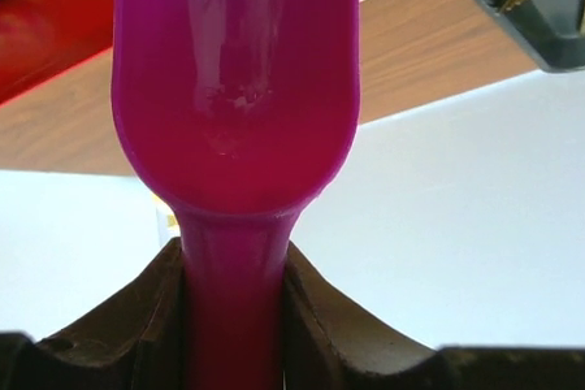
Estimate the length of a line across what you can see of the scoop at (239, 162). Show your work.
Real size ≈ 4.2 cm
Edge pixels: (131, 162), (341, 162)
Size in the image = 341 - 131 = 210 px
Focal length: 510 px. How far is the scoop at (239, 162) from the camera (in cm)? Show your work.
Depth = focal length · real size / size in the image = 510 · 4.2 / 210 = 10.2 cm
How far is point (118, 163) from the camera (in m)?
0.65
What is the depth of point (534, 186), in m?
0.47
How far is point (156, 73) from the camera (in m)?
0.10
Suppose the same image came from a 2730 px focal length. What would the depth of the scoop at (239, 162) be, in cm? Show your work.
Depth = focal length · real size / size in the image = 2730 · 4.2 / 210 = 54.6 cm
